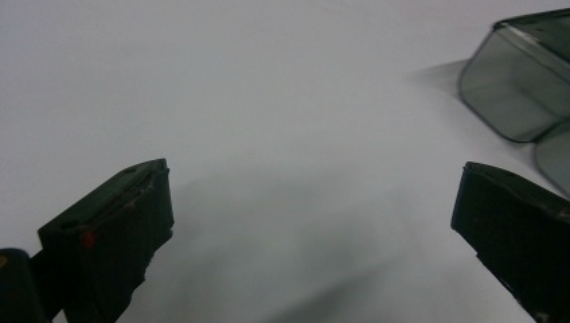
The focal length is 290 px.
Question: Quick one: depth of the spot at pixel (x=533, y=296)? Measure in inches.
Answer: Approximately 2.7 in.

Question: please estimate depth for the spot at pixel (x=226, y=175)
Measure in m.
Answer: Approximately 0.135 m.

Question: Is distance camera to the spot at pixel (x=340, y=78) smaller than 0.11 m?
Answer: No.

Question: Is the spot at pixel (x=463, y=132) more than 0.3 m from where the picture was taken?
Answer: No.

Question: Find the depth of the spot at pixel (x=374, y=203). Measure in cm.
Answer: Approximately 13.8 cm.

